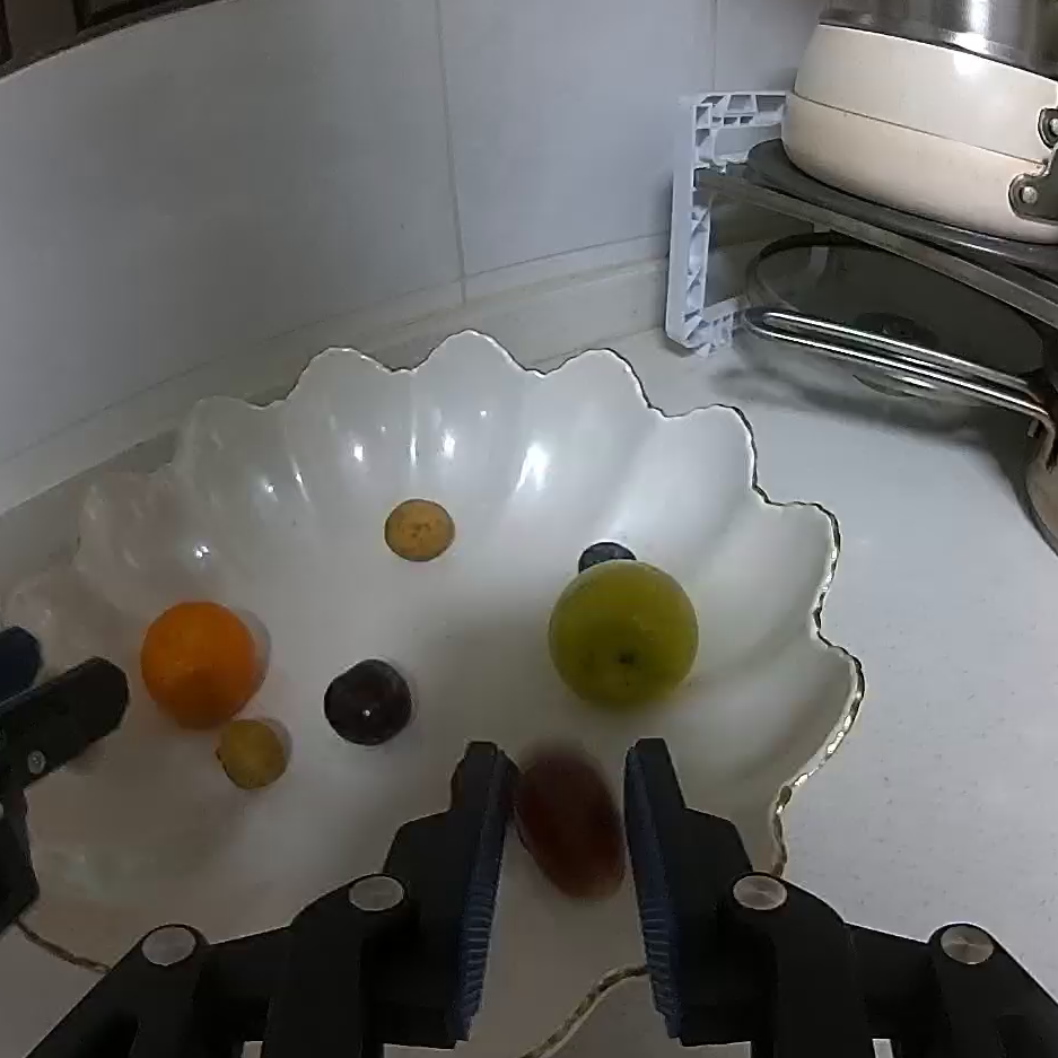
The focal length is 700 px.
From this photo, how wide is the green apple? About 0.047 meters
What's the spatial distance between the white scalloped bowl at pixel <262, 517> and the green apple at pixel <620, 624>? About 0.166 meters
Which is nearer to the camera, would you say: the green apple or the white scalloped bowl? The green apple
